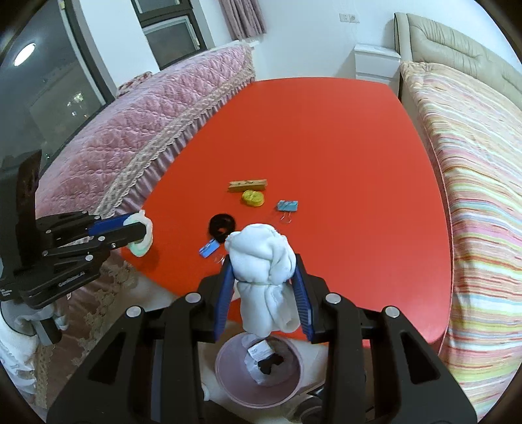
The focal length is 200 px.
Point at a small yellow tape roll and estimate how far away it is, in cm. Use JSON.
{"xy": [253, 198], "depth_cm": 28.6}
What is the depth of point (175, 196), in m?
0.35
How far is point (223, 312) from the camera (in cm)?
7.8
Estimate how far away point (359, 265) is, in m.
0.20
